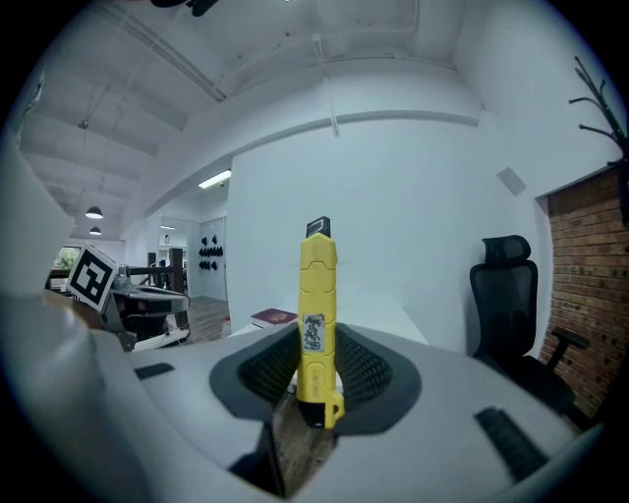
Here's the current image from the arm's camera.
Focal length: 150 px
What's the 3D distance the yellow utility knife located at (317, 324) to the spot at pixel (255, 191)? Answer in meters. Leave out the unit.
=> 1.320
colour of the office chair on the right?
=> The chair is black.
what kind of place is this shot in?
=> It's an indoor office or workshop space with white walls and a high ceiling.
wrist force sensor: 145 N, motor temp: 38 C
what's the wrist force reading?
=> 145 N
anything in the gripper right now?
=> Yes, it's holding a slim yellow tool with a black tip and a printed label, upright between the fingers.
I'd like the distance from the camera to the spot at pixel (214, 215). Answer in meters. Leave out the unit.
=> 3.941
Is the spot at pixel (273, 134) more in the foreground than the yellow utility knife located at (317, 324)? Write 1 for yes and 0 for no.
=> 0
